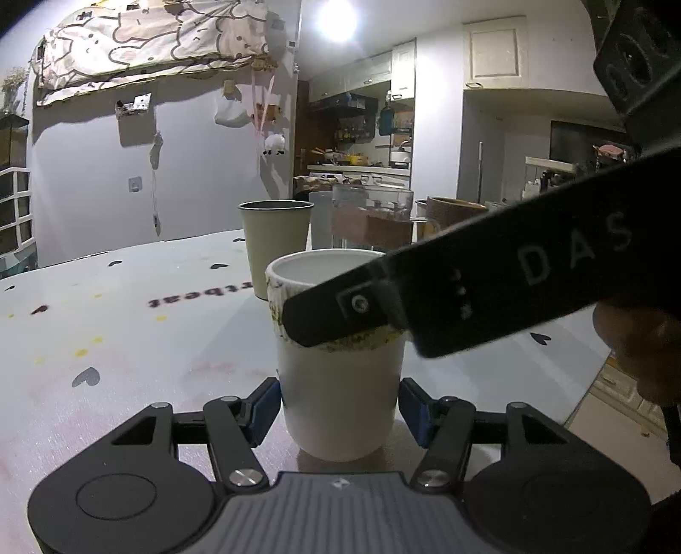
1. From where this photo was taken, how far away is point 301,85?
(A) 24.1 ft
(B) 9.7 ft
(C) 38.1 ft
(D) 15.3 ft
B
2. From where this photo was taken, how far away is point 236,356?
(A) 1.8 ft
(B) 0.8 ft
B
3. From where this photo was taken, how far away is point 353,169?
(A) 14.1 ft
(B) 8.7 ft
B
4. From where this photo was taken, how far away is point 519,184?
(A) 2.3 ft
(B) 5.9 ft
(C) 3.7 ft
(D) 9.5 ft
B
